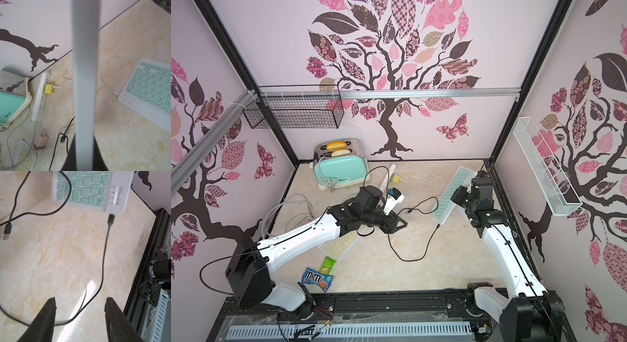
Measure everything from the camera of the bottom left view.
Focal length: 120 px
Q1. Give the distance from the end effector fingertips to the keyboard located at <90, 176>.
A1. Approximately 191 millimeters

